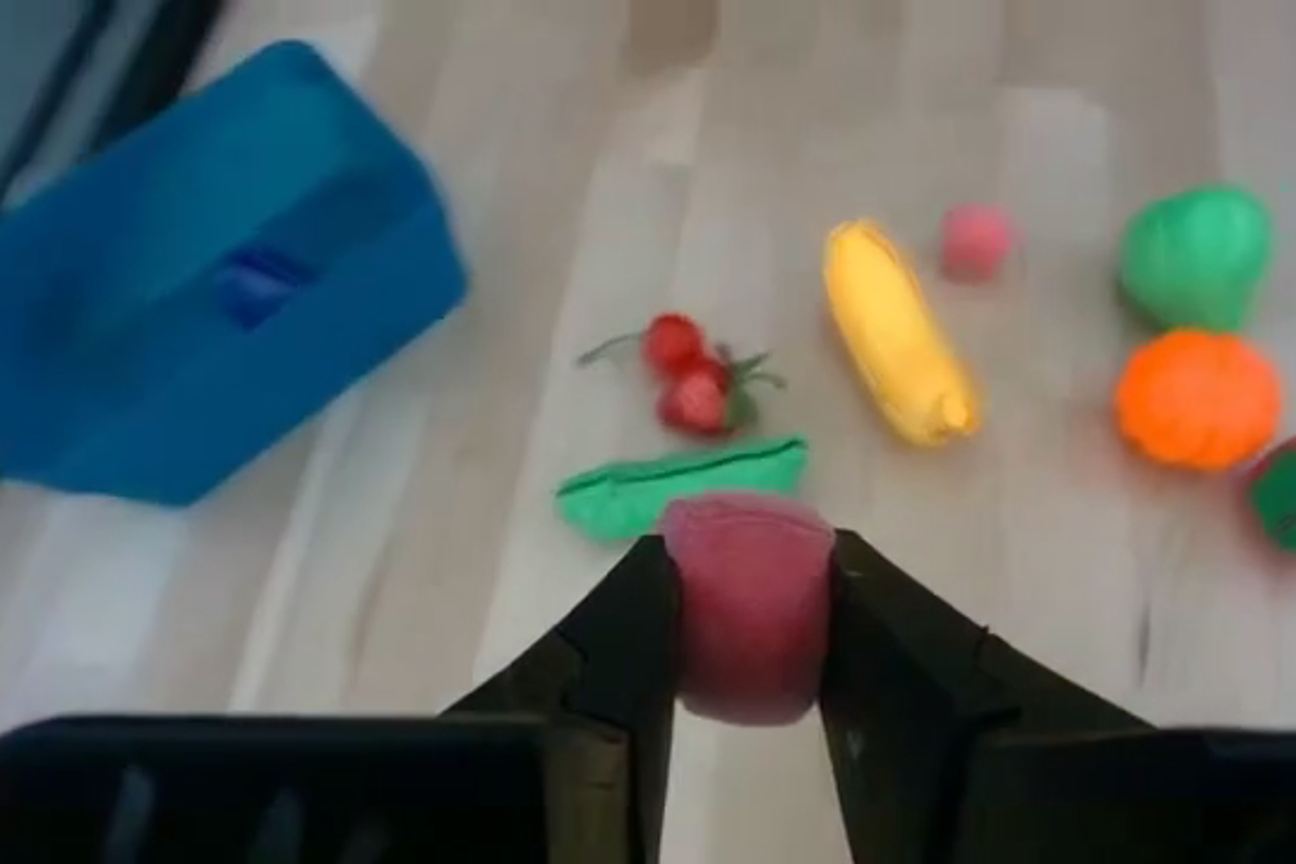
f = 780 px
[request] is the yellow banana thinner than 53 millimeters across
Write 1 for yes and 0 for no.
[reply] 1
